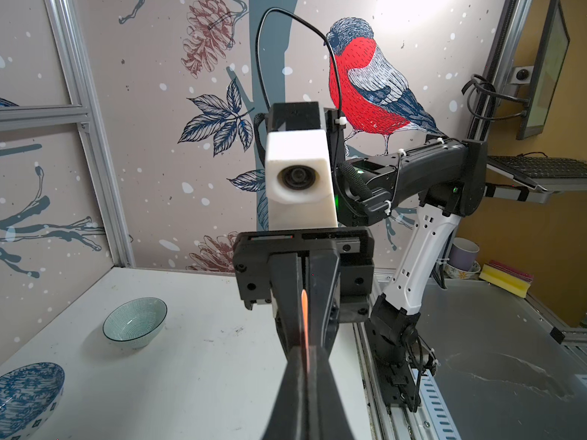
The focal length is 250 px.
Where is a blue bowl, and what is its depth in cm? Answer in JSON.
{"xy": [37, 386], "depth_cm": 43.0}
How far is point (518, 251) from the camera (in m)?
0.897
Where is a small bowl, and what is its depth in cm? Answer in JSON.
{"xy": [457, 274], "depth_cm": 82.3}
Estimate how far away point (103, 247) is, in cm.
77.2
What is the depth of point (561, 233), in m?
0.875
